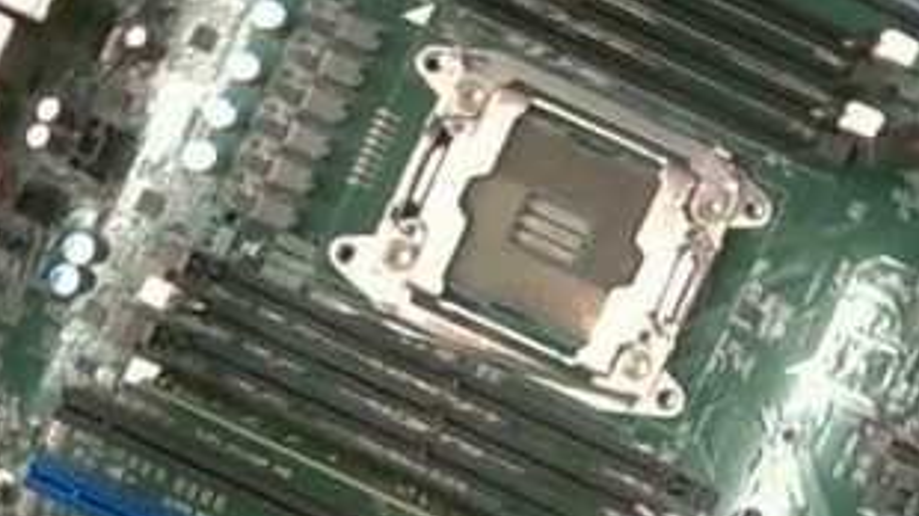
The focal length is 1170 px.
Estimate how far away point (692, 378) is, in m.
0.315
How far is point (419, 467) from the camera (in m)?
0.316
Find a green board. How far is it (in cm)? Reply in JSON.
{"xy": [870, 381], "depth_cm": 31.5}
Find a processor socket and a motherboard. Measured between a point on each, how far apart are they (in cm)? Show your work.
Processor socket: pixel (555, 226), depth ≈ 31.3 cm
Motherboard: pixel (428, 232), depth ≈ 31.1 cm
Offset across the image ≈ 3.4 cm
Depth offset = 31.3 - 31.1 = 0.2 cm
Straight-line distance = √(offset across the image² + depth offset²) = √(3.4² + 0.2²) = 3.4 cm
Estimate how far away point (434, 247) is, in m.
0.310
